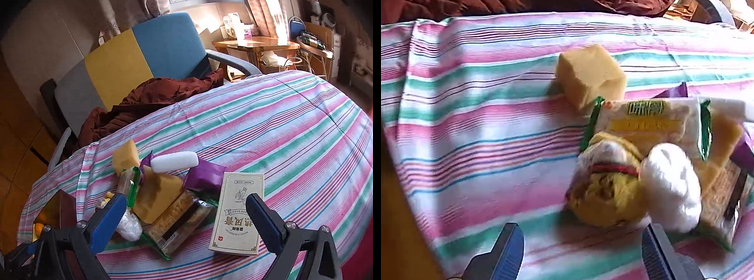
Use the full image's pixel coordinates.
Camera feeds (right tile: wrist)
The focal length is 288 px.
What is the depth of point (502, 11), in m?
0.432
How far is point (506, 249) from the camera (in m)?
0.100
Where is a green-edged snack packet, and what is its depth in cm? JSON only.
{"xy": [645, 118], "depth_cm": 23.5}
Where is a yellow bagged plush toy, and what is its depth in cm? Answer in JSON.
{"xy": [605, 188], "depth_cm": 18.9}
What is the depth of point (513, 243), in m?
0.108
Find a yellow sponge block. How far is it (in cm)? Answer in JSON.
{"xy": [591, 76], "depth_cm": 26.7}
